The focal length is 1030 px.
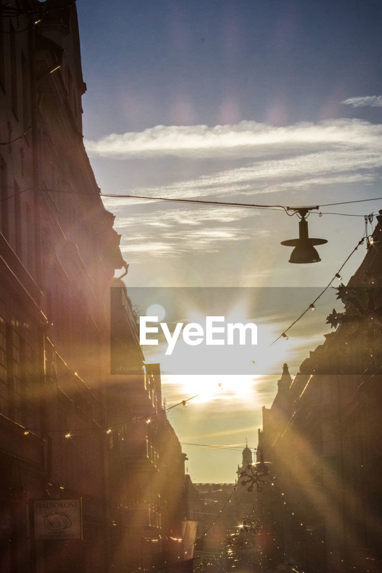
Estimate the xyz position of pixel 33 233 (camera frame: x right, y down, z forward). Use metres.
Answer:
(-3.86, -1.29, 25.42)

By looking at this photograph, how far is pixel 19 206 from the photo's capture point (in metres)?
23.5

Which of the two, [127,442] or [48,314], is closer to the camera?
[48,314]

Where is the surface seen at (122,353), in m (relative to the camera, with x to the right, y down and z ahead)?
(-3.75, 3.66, 56.02)

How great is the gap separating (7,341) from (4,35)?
653cm

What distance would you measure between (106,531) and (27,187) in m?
21.2

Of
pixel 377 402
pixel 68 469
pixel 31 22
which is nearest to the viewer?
pixel 31 22

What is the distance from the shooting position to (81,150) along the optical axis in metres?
35.2

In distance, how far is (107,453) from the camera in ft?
152

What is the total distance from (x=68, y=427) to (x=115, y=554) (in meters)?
17.0

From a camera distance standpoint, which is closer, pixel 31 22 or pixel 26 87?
pixel 31 22

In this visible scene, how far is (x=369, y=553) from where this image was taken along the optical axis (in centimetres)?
4734

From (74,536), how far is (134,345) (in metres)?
37.7

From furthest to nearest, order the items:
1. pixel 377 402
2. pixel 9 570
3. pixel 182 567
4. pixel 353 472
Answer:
pixel 182 567 → pixel 353 472 → pixel 377 402 → pixel 9 570

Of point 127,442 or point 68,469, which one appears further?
point 127,442

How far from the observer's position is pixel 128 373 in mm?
56002

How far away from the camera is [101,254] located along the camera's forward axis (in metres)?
46.4

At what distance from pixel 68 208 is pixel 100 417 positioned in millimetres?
11791

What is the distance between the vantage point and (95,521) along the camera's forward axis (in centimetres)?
3915

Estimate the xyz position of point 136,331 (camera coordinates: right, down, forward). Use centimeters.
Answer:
(-338, 282, 6450)

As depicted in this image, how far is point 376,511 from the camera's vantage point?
4535cm

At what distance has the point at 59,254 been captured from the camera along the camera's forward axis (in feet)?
104

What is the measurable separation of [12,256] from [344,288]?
7950 mm
